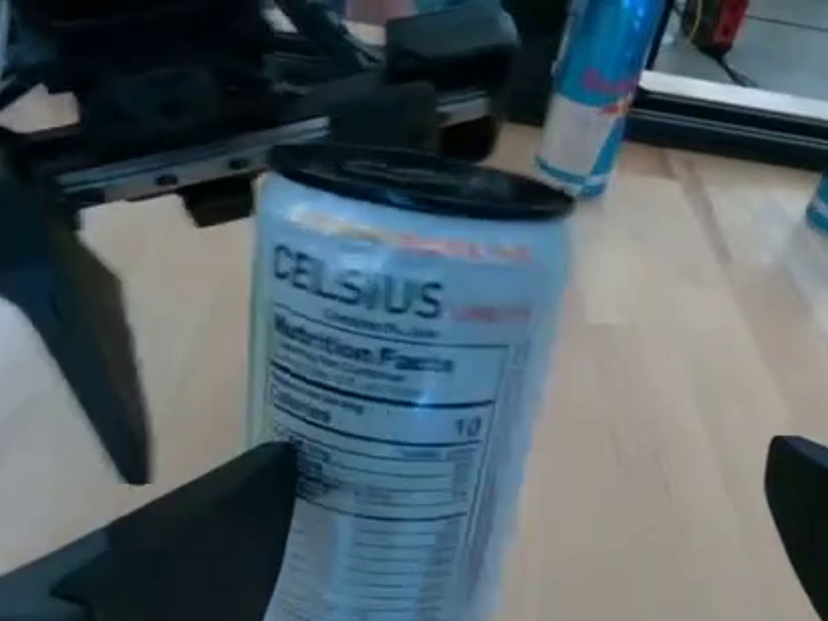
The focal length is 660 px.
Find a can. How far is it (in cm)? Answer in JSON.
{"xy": [609, 39], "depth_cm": 37.4}
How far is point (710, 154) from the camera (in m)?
0.539
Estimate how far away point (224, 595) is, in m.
0.083
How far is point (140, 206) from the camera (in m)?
0.363
